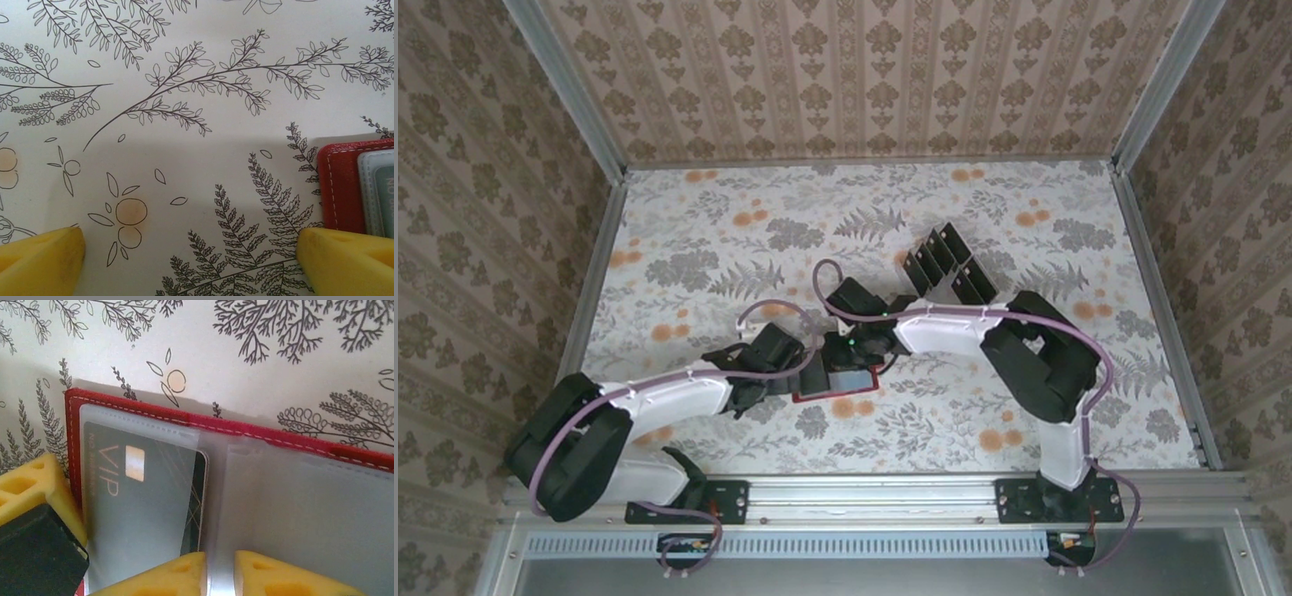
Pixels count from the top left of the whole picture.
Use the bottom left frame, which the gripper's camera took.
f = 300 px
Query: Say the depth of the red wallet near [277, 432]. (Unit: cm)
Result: Its depth is about 8.3 cm.
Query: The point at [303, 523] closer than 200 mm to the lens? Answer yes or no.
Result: yes
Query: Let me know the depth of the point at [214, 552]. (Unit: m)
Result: It's roughly 0.100 m from the lens.
